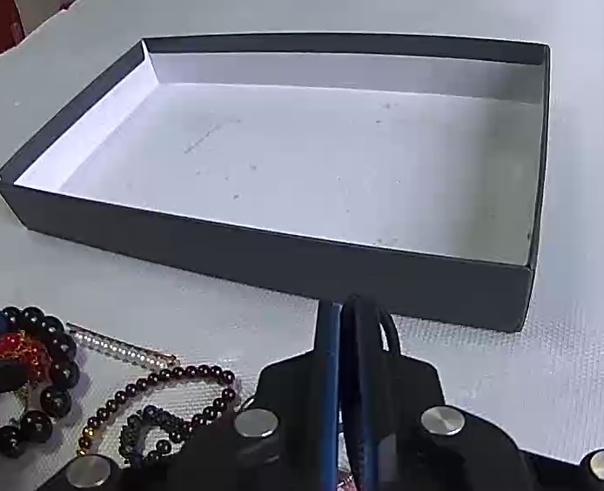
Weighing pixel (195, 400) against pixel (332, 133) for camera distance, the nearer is pixel (195, 400).
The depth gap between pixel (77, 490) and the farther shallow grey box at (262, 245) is 14.6 cm.
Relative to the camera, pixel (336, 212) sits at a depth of 26.3 cm.
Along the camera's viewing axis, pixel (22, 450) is 19.9 cm out.
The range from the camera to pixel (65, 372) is 21.7 cm.
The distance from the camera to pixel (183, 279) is 25.6 cm.
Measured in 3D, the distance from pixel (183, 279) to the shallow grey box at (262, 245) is 6.1 cm.
